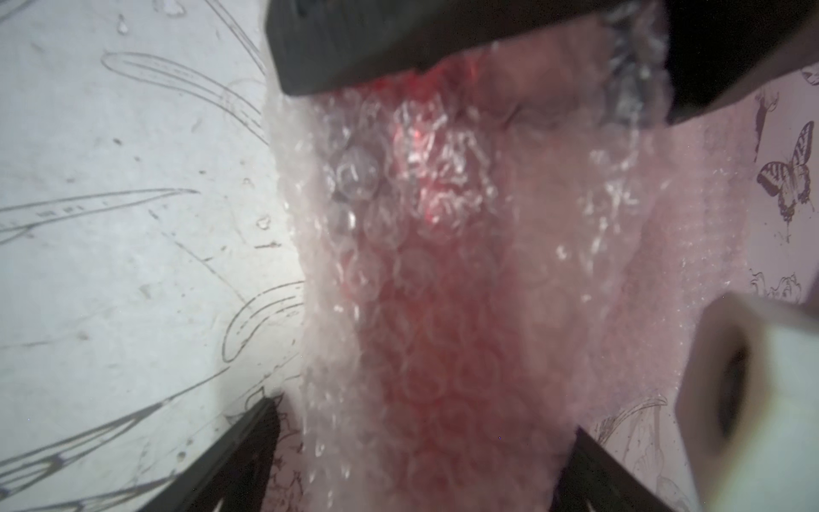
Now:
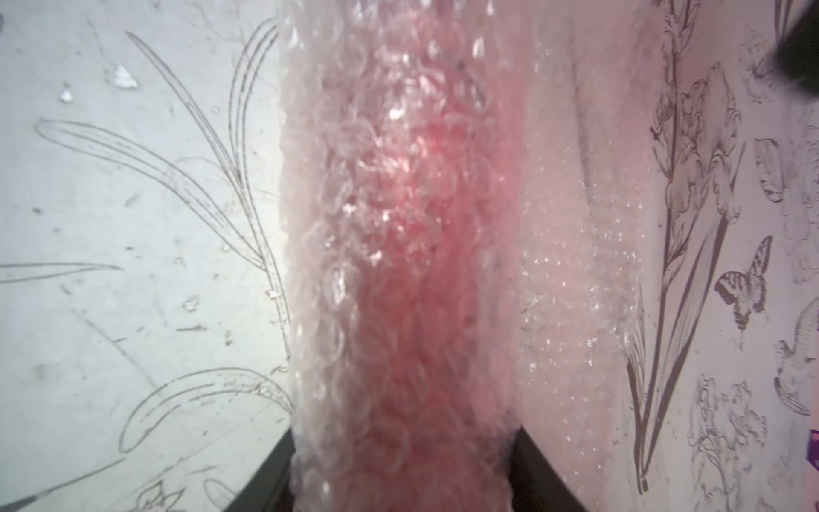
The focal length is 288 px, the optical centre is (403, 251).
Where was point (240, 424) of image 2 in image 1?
[323, 333]
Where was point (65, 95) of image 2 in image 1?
[122, 27]
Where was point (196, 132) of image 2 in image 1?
[243, 53]
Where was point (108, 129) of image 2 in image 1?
[165, 57]
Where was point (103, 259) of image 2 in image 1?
[180, 184]
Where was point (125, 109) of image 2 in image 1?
[177, 36]
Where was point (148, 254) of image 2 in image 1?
[219, 176]
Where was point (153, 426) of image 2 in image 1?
[248, 337]
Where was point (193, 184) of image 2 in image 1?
[248, 106]
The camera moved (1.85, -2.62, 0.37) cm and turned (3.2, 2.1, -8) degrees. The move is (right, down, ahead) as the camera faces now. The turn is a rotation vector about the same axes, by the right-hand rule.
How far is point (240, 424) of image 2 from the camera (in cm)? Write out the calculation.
In image 1: (323, 333)
Lens distortion: small, but non-square pixels can throw off triangulation
Depth by eye ≈ 9.8 cm
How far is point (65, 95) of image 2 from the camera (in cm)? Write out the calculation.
In image 1: (122, 27)
Lens distortion: small, but non-square pixels can throw off triangulation
Depth by eye ≈ 7.9 cm
